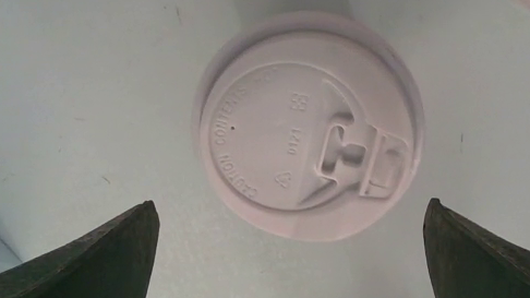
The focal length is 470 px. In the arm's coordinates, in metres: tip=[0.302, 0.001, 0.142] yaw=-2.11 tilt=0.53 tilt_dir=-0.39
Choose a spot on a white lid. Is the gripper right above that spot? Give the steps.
White lid: at (311, 120)
Going straight down, the gripper lands at: (296, 176)
Offset right in the picture ≈ 0.006 m
Offset up in the picture ≈ 0.022 m
Picture right, in the arm's axes = (cos(yaw), sin(yaw)) = (cos(-2.11), sin(-2.11)) = (-0.513, -0.858)
Picture up, in the arm's axes = (-sin(yaw), cos(yaw)) = (0.858, -0.513)
Move = offset right · picture right + offset up · picture up = 0.006 · (-0.513, -0.858) + 0.022 · (0.858, -0.513) = (0.016, -0.016) m
Target = tip + move = (0.302, 0.001) + (0.016, -0.016) = (0.318, -0.015) m
Distance to move = √(0.016² + (-0.016)²) = 0.023 m
Lined up (within 0.02 m)? 0.023 ≥ 0.02, so no
